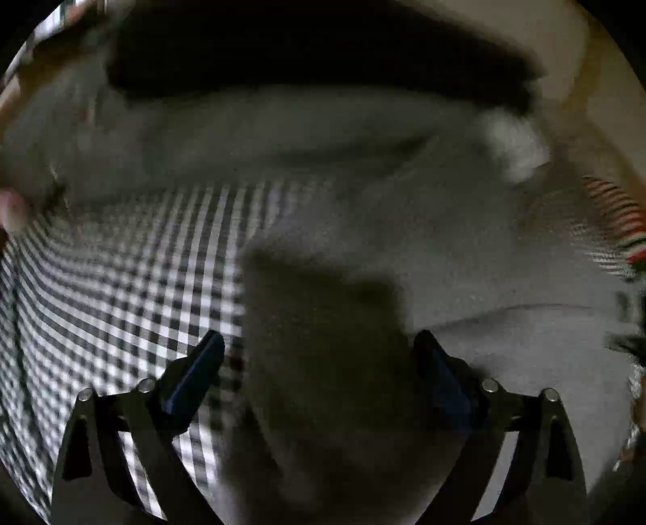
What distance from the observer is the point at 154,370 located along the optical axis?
0.149 m

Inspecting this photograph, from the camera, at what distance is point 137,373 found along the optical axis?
145mm

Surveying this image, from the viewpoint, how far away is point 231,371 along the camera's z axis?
0.155 m

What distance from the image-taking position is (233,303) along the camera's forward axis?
179mm

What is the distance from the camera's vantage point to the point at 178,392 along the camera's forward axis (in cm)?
6.6

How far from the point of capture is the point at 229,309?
0.582 ft

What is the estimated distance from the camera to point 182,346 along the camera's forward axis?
0.161m
